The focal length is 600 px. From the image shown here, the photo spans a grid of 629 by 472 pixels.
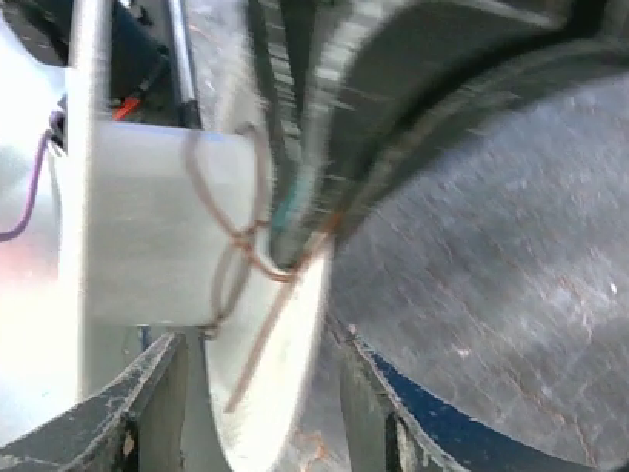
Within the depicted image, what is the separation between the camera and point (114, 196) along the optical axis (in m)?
0.20

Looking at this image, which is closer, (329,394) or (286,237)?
(286,237)

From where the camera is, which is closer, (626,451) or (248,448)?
(248,448)

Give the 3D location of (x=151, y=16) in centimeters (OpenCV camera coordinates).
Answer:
(-14.2, -19.0, 52.3)

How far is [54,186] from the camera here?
0.49 meters

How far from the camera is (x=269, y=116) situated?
16.6 centimetres

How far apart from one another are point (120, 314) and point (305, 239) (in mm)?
95

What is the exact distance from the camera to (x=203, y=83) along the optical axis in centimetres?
46.9

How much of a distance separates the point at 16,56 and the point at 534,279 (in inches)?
22.11

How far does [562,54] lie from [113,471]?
3.48 inches

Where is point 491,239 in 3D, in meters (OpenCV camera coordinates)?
(0.091, 0.002, 0.320)

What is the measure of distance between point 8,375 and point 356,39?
0.42 meters

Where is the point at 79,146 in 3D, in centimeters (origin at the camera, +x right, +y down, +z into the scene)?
(-5.6, -2.1, 14.1)

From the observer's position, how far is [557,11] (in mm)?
84

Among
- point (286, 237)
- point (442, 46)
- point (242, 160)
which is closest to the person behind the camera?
point (442, 46)

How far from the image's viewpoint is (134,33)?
1.493 ft

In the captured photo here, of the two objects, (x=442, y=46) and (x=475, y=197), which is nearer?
(x=442, y=46)

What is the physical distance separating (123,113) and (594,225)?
13.56 inches

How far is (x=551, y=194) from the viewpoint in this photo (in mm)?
317

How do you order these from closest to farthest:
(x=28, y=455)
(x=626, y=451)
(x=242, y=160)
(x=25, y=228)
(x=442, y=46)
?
(x=28, y=455)
(x=442, y=46)
(x=242, y=160)
(x=626, y=451)
(x=25, y=228)

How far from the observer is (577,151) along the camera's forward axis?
0.32m

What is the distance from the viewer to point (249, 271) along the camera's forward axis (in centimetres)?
21.3

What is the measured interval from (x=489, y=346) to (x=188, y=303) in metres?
0.15
